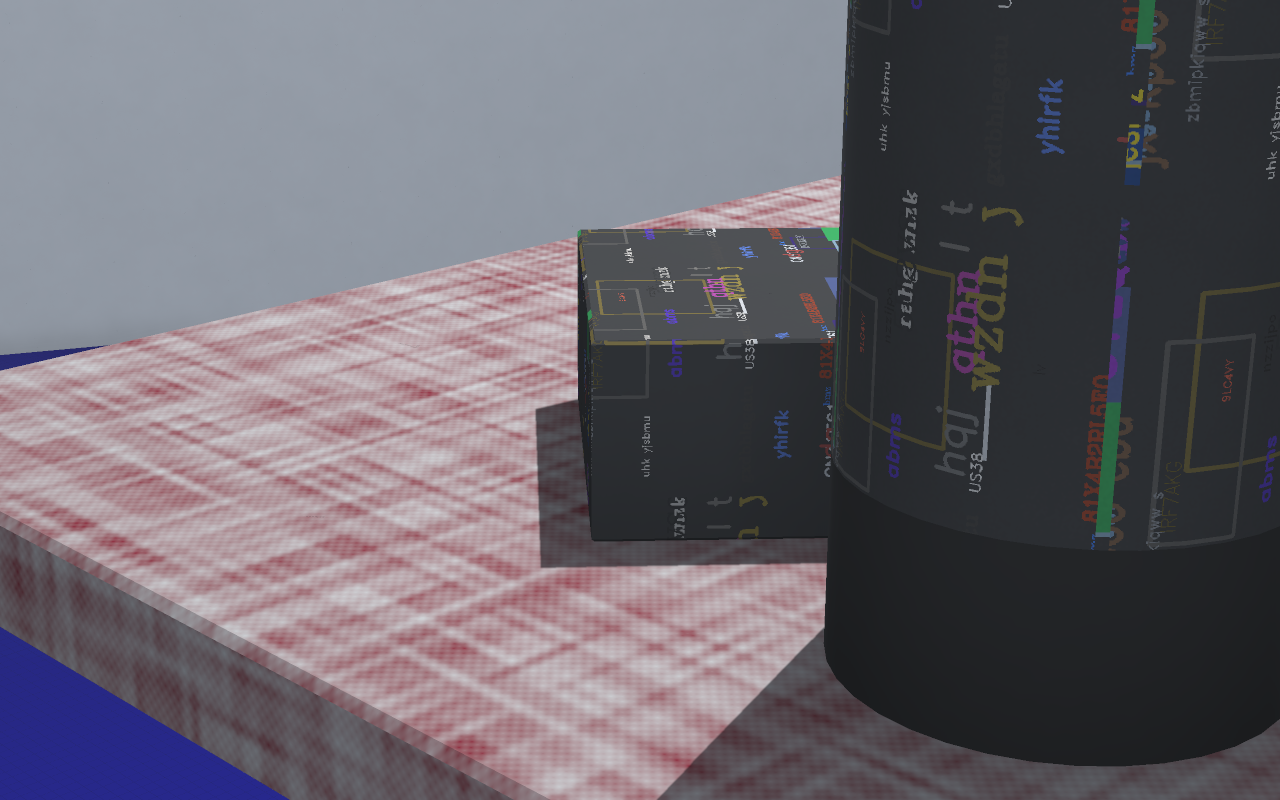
Query: How far is pixel (826, 170) to the box at (707, 381)? Round it.
Result: about 260 cm
Query: What is the true 3D distance from pixel (1211, 318) to pixel (377, 64)? Round it.
Result: about 248 cm
Query: Is the box at (707, 381) or is pixel (1211, 318) the farther one from the camera?
Result: the box at (707, 381)
Query: the depth at pixel (1119, 73)? Round it.
Result: about 32 cm
Query: What's the distance to pixel (1047, 651) from the camera position? Round it.
Result: about 35 cm
